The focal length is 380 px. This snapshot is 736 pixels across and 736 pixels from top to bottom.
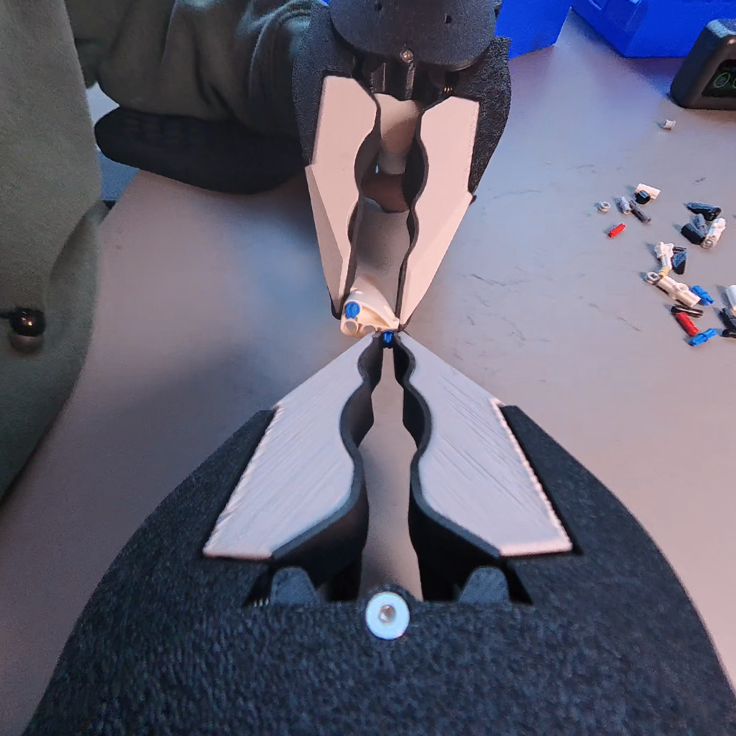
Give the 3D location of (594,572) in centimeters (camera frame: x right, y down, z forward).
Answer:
(3.7, 3.3, 5.8)

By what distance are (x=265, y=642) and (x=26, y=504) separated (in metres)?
0.185

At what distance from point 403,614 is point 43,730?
0.145ft

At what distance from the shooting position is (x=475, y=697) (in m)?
0.043

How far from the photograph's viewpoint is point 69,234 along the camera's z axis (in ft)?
0.754

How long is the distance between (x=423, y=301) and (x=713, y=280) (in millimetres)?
197

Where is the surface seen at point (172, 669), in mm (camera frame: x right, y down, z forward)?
(-24, 37, 48)

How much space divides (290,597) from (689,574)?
7.03 inches

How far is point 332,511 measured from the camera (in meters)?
0.070

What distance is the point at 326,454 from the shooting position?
8.3 centimetres

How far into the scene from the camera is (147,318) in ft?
0.762

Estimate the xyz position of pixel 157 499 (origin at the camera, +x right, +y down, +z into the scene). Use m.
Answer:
(-0.093, 0.058, 0.174)

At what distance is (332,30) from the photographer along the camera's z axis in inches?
6.59

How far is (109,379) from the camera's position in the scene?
0.209 m

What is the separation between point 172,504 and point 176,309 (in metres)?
0.189

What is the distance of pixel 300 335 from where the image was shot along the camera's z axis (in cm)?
22.3

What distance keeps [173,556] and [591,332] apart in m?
0.233

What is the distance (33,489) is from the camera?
0.178m
